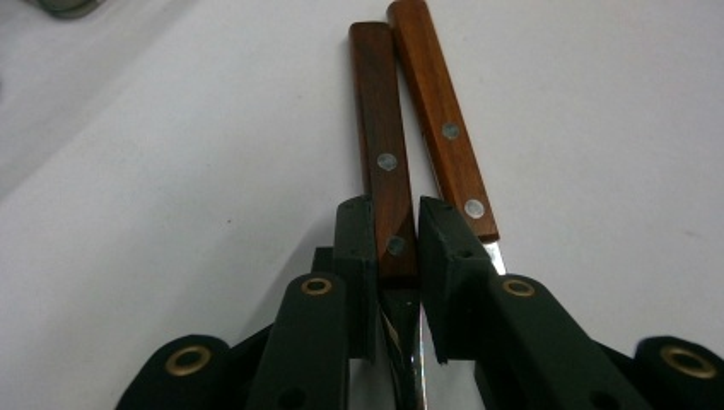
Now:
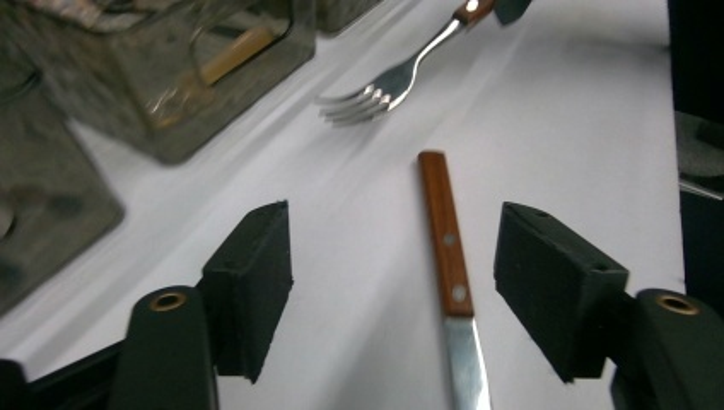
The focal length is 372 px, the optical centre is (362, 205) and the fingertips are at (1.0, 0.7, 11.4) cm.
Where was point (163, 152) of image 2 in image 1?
[50, 1]
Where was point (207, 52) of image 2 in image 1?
out of view
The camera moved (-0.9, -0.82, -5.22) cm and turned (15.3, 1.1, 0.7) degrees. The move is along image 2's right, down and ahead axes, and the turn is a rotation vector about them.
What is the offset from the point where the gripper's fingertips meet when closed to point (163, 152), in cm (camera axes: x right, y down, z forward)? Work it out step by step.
Match in image 1: (50, 1)
Lens distortion: small
With the camera's turn undone = (50, 1) rotated by (-15.3, -1.1, -0.7) degrees = (68, 117)
Shift in x = 68 - 163 = -95 px
Pixels from centre = 68 - 362 = -294 px
Depth = (focal length * move right - pixels from centre * move ahead) / shift = (372 * (-0.9) - (-294) * (-5.22)) / (-95) = (-334.8 - 1534.68) / (-95) = -1869.48 / (-95) = 19.7 cm
Right of the camera = (x - centre x) * depth / focal length = (163 - 362) * 19.7 / 372 = -10.5 cm
Down from the camera = (y - centre y) * depth / focal length = (152 - 205) * 19.7 / 372 = -2.8 cm
Offset = (right, down, depth) - fingertips = (-10.5, -2.8, 19.7) - (1.0, 0.7, 11.4) = (-11.5, -3.5, 8.3) cm
Would closing now pinch that exact spot? no
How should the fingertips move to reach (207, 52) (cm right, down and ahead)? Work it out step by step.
Match in image 1: out of view, so can't triangulate
Estimated depth ~ 18.9 cm
Right of the camera = (x - centre x) * depth / focal length = (207 - 362) * 18.9 / 372 = -7.9 cm
Down from the camera = (y - centre y) * depth / focal length = (52 - 205) * 18.9 / 372 = -7.8 cm
Offset = (right, down, depth) - fingertips = (-7.9, -7.8, 18.9) - (1.0, 0.7, 11.4) = (-8.9, -8.5, 7.5) cm
Would closing now pinch that exact spot? no
